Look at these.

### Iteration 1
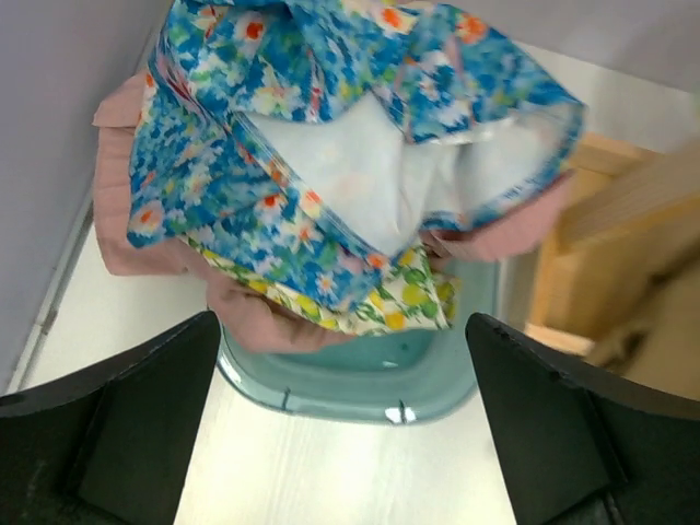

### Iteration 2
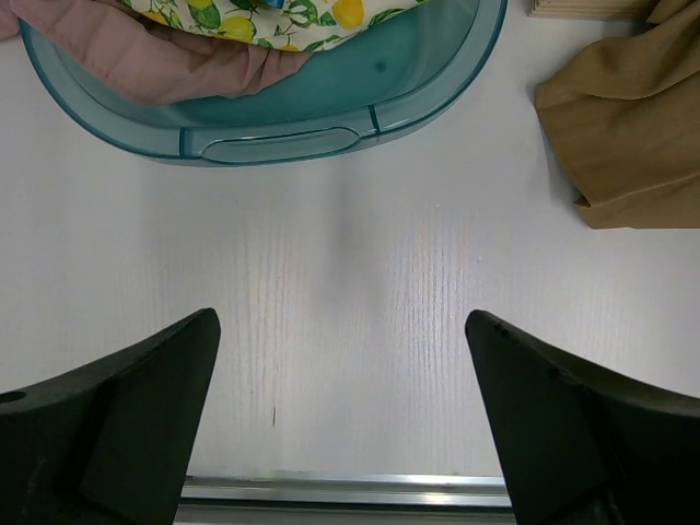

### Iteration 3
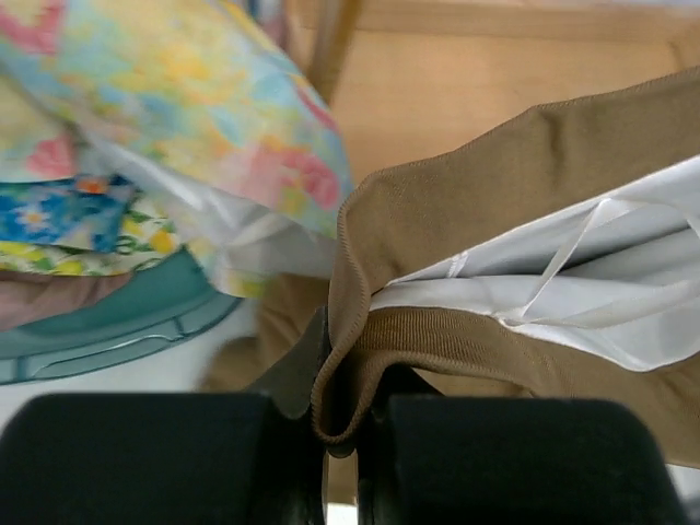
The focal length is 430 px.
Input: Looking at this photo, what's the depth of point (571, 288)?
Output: around 17.7 cm
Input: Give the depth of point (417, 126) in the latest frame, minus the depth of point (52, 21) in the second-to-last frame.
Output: 25.6 cm
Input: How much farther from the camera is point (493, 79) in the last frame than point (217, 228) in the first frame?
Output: 16.2 cm
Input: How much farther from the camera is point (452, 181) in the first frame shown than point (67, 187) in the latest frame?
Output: 8.9 cm
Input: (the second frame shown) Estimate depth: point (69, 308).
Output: around 30.7 cm
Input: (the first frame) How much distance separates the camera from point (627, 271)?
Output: around 46.1 cm
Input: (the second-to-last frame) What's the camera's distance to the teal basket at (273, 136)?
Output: around 22.1 cm
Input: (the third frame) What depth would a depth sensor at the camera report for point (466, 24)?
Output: around 49.5 cm
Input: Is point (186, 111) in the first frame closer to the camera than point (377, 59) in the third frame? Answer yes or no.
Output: yes
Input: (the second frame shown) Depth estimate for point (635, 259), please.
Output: around 30.4 cm
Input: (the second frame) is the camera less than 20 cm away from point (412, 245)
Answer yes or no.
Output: no
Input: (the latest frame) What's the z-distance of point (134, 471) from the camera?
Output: around 3.1 cm
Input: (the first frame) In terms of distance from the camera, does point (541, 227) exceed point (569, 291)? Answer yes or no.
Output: no
